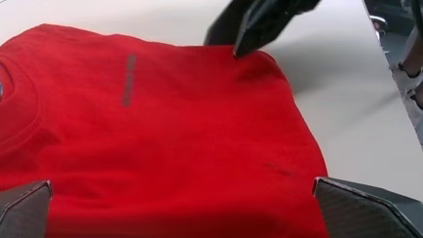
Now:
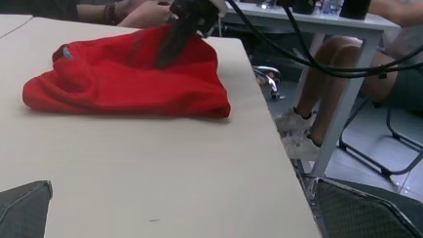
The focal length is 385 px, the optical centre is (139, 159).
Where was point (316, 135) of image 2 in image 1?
[420, 94]
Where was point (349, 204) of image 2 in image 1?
on the gripper
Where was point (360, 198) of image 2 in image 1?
on the gripper
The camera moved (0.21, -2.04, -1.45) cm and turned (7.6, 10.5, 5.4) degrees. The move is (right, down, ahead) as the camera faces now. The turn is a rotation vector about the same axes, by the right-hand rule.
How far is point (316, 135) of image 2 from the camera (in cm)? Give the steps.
Same point in image 1: (420, 94)
Lens distortion: too large to triangulate
Estimated depth ≈ 136.5 cm
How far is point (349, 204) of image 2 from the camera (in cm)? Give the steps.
Same point in image 1: it moves with the camera, so can't triangulate
Estimated depth ≈ 8.5 cm
